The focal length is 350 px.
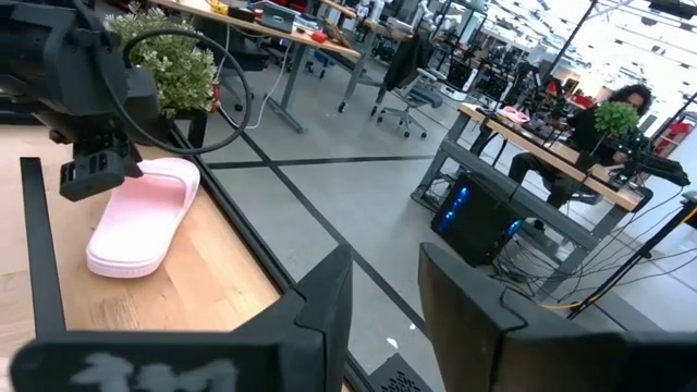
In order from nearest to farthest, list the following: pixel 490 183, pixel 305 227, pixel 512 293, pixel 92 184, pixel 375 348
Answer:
pixel 512 293, pixel 92 184, pixel 375 348, pixel 305 227, pixel 490 183

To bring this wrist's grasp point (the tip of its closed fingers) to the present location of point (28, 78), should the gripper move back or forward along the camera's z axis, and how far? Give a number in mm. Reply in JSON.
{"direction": "forward", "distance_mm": 163}

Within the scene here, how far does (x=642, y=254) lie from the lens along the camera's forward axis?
230.1cm

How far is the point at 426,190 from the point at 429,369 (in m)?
1.633

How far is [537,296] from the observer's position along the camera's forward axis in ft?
7.550

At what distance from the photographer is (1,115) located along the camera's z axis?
1.709ft

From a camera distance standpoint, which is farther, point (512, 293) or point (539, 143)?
point (539, 143)

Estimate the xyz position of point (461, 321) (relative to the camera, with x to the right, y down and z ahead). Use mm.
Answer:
(23, 26, 74)

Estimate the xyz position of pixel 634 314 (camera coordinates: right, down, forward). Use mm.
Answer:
(2063, 840, 2526)

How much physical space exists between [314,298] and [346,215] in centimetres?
223.7

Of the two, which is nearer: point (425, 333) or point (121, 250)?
point (121, 250)

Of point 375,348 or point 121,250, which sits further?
point 375,348

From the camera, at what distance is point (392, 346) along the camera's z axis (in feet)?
5.131

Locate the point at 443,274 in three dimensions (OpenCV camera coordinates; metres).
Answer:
(0.022, 0.018, 0.083)

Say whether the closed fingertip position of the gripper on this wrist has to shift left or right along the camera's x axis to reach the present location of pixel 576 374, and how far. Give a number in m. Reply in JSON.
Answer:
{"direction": "right", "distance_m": 0.017}

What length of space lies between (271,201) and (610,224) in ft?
6.652

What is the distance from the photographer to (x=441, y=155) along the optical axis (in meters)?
2.741

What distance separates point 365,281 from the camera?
1.850 meters

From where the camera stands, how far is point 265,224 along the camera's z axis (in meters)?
1.895

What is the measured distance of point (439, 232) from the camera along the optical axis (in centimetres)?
261.0

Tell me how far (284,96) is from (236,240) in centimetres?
292.4

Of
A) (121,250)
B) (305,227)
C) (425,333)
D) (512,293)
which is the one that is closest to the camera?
(512,293)

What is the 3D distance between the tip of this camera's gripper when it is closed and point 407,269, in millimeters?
2051

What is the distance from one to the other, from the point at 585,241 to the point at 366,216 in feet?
4.521

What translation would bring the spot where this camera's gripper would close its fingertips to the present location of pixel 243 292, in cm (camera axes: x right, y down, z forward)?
(-14.5, 10.2, 33.9)

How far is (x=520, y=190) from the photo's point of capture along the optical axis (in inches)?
87.53

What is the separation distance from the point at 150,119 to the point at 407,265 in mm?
1895
